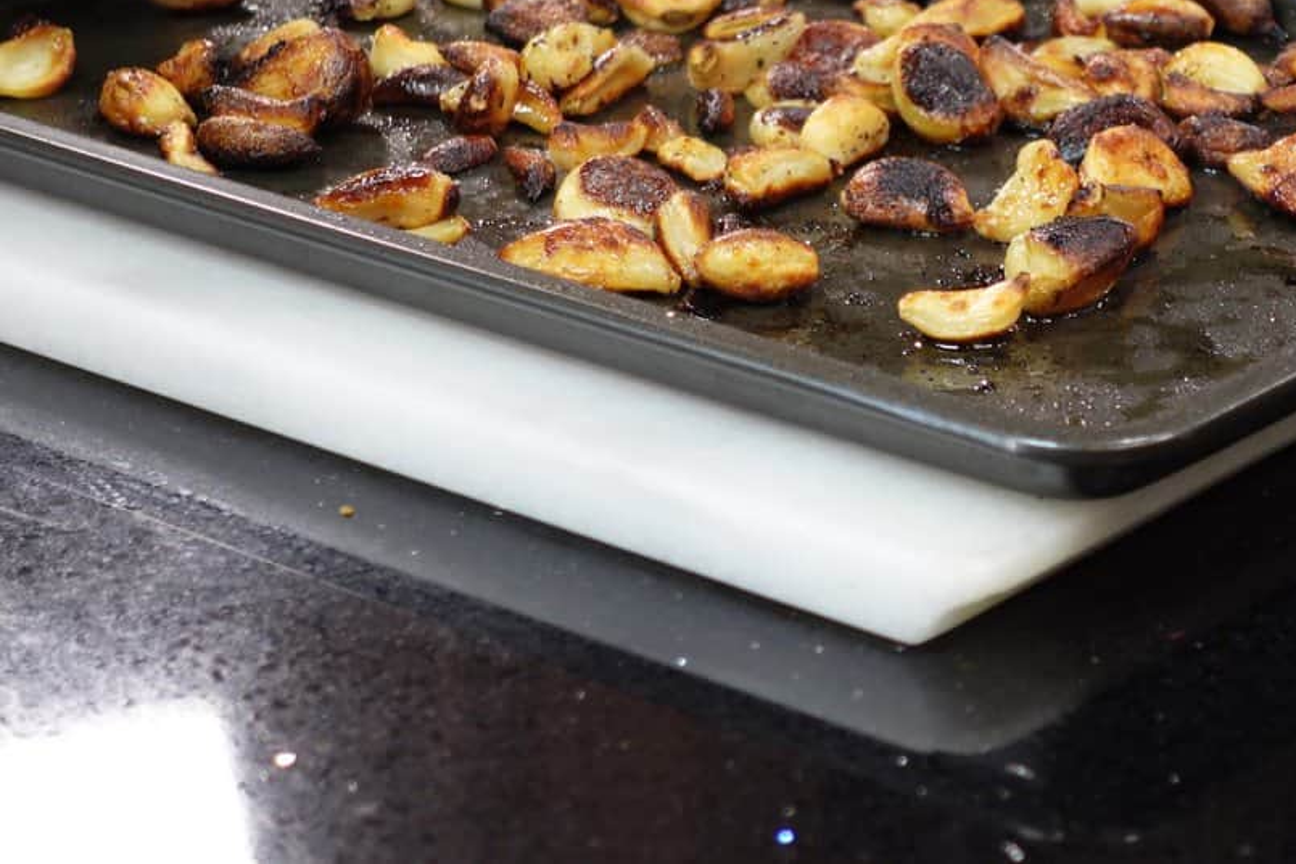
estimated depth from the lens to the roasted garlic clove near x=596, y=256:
64.0 cm
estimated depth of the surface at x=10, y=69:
73.6 cm
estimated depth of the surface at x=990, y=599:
55.2 cm
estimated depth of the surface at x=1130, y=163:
67.6 cm
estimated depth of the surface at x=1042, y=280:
62.5 cm
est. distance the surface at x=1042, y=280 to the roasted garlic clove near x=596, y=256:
8.1 cm
